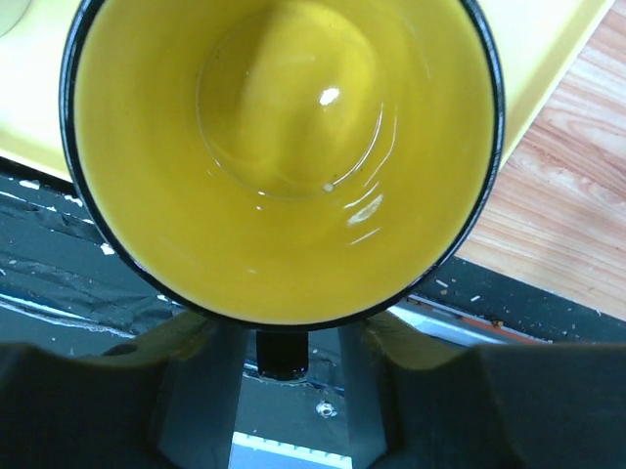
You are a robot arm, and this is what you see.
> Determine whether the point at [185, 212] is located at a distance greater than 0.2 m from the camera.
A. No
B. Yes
A.
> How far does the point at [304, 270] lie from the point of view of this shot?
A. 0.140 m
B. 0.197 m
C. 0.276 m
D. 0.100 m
D.
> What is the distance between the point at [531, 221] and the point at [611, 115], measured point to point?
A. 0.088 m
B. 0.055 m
B.
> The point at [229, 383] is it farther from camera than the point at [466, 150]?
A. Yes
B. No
A.
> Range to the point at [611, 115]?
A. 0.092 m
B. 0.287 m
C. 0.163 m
C.
